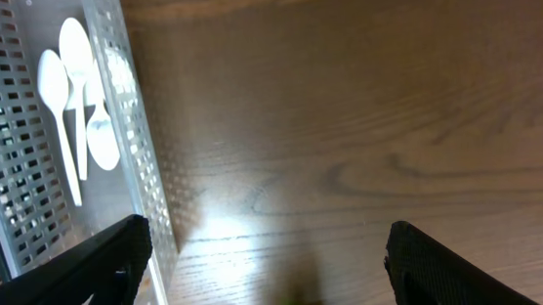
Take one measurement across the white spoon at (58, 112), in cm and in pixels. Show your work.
True size ≈ 16.8 cm
Edge pixels: (46, 50), (77, 205)
Size in the image = √((77 − 46)² + (205 − 50)²) = 158 px
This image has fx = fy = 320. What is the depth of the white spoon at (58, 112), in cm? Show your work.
Depth = focal length × true size ÷ size in the image = 320 × 16.8 ÷ 158 = 34.0 cm
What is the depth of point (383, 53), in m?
0.341
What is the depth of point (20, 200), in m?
0.289
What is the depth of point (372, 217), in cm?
36.8
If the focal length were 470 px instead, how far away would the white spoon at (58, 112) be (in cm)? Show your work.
Depth = focal length × true size ÷ size in the image = 470 × 16.8 ÷ 158 = 50.0 cm
